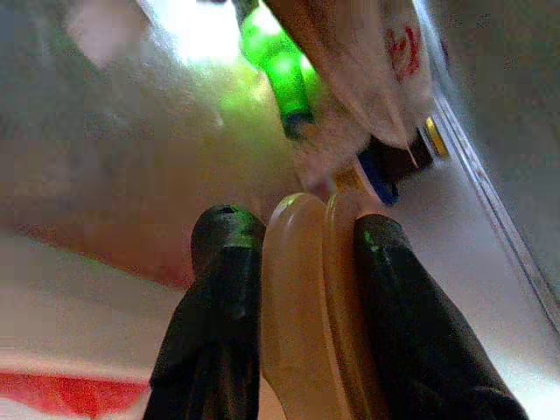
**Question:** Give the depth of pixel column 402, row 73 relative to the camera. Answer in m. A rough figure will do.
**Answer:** about 0.32m

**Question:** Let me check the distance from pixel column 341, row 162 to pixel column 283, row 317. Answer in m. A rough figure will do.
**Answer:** about 0.32m

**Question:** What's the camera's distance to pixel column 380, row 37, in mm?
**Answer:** about 255mm

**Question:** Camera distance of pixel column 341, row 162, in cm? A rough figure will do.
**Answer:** about 38cm

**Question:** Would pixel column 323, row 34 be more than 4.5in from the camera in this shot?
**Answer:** yes

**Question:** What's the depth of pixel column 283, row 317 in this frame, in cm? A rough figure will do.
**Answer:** about 7cm

